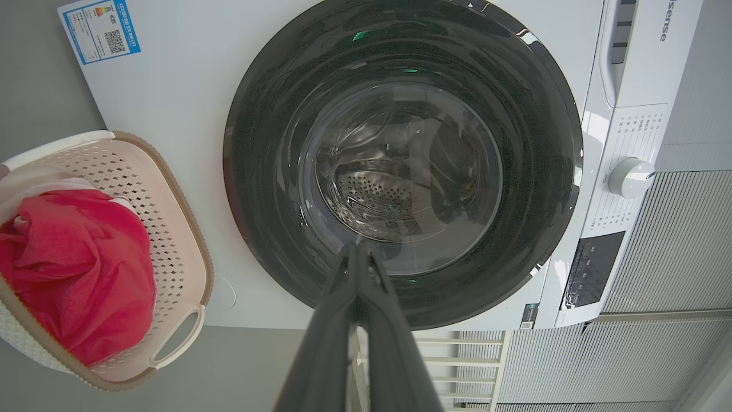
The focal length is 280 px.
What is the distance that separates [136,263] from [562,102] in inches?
21.02

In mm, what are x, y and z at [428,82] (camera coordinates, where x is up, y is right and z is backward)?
(138, 74, -328)

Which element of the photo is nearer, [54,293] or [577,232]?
[54,293]

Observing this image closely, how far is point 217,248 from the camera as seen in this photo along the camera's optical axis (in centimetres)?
46.4

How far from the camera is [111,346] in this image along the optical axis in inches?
12.23

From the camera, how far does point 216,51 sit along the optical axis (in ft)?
1.078

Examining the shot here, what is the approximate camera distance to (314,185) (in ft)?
1.395

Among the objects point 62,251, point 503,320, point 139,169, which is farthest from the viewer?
point 503,320

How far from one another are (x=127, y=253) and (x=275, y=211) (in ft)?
0.587

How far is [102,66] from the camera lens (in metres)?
0.354

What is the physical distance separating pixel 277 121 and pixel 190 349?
508mm

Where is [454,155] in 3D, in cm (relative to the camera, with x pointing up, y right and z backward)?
(6.1, 12.3, -38.3)

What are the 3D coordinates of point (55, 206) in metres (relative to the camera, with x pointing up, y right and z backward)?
(-0.008, -0.341, -0.291)

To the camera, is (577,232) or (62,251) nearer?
(62,251)

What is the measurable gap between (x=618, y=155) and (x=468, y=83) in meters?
0.214

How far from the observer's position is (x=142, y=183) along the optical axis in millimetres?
374

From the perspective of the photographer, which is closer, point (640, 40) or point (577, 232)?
point (640, 40)

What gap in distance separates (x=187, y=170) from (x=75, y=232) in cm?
16.1

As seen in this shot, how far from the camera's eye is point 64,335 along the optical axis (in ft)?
0.876

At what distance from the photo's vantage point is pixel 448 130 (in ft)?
1.208

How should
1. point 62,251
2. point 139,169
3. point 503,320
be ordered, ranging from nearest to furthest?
point 62,251
point 139,169
point 503,320

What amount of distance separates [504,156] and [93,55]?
21.76 inches

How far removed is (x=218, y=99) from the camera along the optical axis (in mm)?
354
